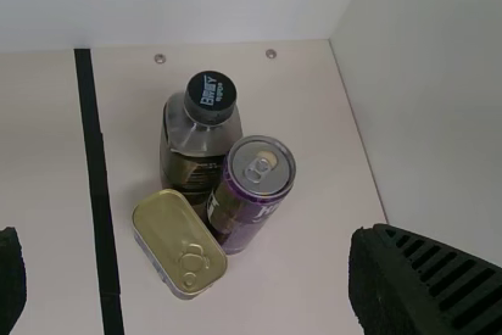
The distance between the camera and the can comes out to 14 inches.
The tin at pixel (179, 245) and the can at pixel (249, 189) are 4 inches apart.
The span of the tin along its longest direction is 4 inches.
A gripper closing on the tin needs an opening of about 2 inches.
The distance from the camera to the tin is 17 inches.
